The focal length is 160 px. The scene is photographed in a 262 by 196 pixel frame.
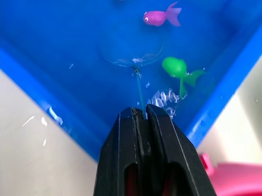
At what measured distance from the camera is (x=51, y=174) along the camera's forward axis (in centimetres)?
17.5

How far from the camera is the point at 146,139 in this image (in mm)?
67

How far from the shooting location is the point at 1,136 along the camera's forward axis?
0.191 meters

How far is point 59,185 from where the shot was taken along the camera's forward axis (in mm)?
172

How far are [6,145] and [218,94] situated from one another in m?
0.228

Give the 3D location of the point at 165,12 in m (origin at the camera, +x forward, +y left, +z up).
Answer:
(0.169, -0.036, 0.089)

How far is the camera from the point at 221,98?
0.312 feet

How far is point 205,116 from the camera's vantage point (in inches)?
3.60

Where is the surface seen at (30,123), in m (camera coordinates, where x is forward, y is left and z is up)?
(0.191, 0.122, -0.032)

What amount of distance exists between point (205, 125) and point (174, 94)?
58 millimetres

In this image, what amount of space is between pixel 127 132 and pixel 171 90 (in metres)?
0.092

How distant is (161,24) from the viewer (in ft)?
0.548

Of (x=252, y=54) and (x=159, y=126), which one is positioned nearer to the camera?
(x=159, y=126)

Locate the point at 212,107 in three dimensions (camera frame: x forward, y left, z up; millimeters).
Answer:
(93, -47, -6)

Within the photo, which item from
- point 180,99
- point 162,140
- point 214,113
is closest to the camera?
point 162,140

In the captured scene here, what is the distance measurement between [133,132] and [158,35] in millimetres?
137

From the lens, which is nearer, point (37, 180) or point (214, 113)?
point (214, 113)

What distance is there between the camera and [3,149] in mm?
187

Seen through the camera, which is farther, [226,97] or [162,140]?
[226,97]

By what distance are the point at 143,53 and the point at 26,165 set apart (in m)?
0.181

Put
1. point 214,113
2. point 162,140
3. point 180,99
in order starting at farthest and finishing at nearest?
1. point 180,99
2. point 214,113
3. point 162,140

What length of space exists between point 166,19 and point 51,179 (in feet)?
0.707

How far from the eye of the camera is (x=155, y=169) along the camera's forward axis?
2.43 inches
